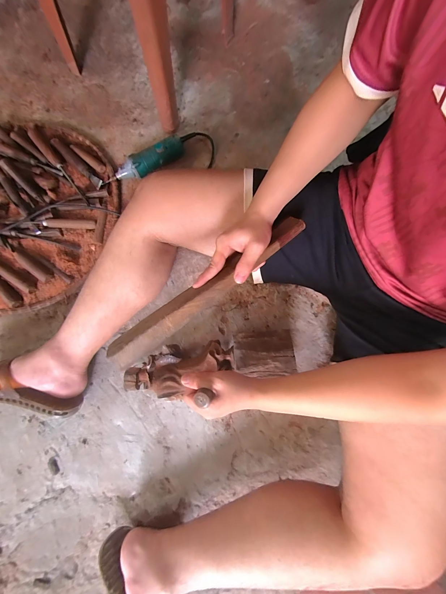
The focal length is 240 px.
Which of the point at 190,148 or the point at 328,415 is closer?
the point at 328,415

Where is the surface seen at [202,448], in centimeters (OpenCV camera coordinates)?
(-4.5, 33.1, 51.5)

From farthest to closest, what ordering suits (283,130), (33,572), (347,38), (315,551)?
(283,130) → (33,572) → (315,551) → (347,38)

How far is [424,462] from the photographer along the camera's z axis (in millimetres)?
341

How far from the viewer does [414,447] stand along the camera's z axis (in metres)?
0.348

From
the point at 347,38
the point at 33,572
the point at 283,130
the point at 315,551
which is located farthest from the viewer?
the point at 283,130

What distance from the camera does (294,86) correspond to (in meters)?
0.670

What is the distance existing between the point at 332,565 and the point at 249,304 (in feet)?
1.501

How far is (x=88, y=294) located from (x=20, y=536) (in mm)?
505

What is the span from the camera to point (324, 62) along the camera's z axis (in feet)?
2.242

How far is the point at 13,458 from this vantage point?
1.605ft

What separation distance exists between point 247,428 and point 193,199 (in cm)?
50.1

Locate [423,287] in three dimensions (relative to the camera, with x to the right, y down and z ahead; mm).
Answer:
(254, -12, 299)

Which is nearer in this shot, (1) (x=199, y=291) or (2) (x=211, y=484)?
(1) (x=199, y=291)

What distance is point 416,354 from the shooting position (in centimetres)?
30.4

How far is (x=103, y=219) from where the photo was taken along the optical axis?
57.7 centimetres

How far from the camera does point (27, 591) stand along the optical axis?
45.5 cm

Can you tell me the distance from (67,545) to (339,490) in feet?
1.789

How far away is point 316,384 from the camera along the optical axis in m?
0.336

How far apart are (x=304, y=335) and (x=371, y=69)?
465 mm

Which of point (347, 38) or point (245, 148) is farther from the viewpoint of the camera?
point (245, 148)

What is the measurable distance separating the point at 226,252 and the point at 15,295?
1.677ft

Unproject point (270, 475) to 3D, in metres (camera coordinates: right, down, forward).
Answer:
(0.105, 0.398, 0.525)
